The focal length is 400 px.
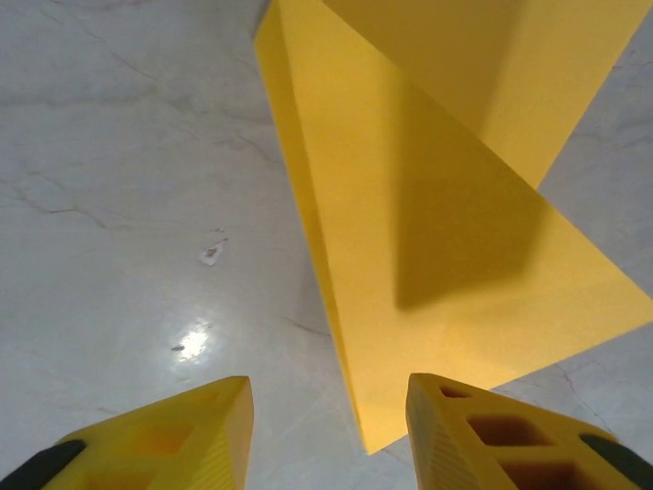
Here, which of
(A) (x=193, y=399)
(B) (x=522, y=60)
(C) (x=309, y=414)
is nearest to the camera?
(A) (x=193, y=399)

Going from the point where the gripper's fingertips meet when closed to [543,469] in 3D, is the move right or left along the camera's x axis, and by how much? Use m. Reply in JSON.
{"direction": "right", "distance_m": 0.031}

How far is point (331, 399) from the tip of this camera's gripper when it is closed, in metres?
0.045

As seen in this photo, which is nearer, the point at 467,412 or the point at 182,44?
the point at 467,412

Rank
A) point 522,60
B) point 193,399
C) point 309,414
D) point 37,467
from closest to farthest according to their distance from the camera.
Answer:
1. point 37,467
2. point 193,399
3. point 522,60
4. point 309,414

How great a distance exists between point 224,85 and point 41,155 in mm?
66

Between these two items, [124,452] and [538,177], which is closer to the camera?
[124,452]

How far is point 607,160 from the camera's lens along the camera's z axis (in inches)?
4.55

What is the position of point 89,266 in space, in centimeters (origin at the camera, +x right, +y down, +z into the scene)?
(-7.9, 0.7, 13.5)

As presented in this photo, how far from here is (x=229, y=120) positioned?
124 millimetres

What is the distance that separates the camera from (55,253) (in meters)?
0.136

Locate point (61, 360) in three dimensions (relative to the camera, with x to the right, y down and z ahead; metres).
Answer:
(-0.093, 0.041, 0.141)

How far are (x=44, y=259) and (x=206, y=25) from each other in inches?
3.74

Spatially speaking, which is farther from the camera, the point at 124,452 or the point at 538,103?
the point at 538,103

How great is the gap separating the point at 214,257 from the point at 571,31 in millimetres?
124

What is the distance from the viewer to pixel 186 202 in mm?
129

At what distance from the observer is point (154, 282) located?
0.439 feet

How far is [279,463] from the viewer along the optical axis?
140 mm

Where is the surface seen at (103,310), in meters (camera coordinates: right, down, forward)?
(-0.075, 0.022, 0.137)

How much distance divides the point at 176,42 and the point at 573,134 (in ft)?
0.399

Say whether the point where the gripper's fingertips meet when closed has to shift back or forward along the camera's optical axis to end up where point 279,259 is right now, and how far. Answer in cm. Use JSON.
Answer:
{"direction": "forward", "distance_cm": 3.6}

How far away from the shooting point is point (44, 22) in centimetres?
12.4

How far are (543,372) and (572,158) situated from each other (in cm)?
6.7

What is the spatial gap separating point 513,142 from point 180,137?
10.1cm

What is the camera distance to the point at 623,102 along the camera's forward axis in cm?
11.3

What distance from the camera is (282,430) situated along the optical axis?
0.138 m

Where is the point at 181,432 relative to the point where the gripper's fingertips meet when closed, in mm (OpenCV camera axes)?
(-27, -2, -22)
